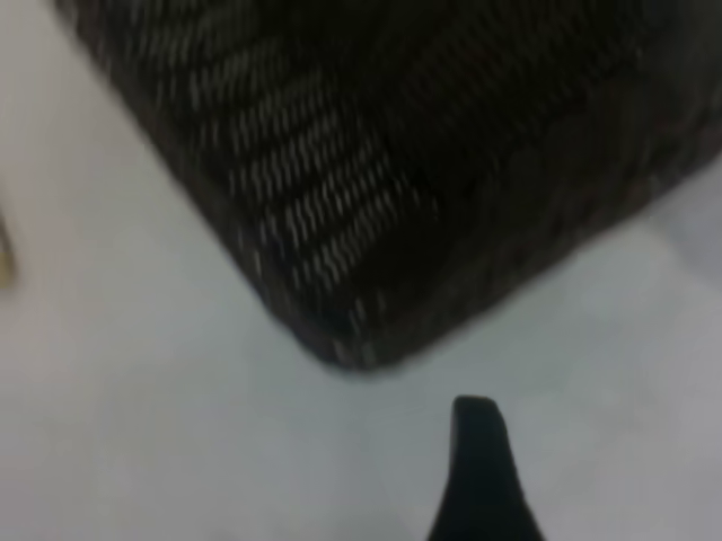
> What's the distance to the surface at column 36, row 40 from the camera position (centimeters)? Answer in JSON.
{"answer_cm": 41.7}
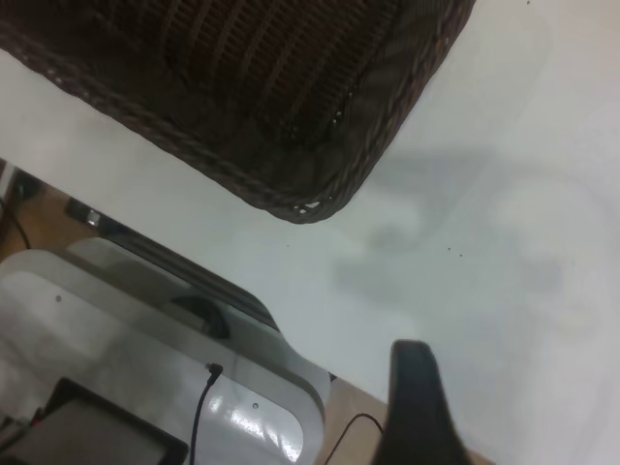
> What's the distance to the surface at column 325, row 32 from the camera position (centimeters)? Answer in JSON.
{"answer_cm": 41.6}
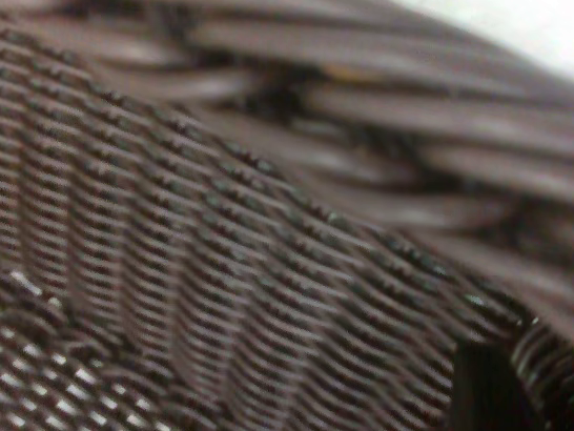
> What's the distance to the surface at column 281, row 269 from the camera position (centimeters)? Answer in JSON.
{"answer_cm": 17.3}
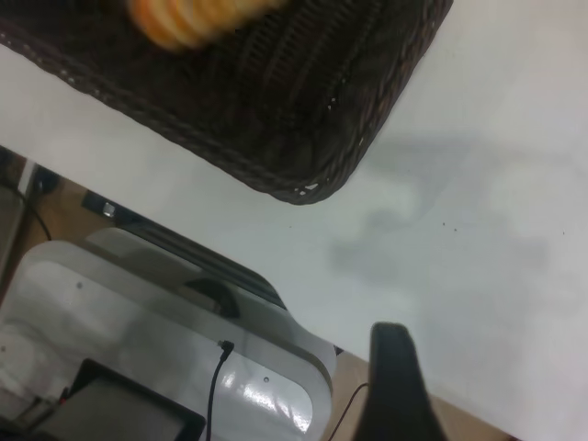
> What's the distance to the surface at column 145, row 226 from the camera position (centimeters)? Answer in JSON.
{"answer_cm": 110.5}
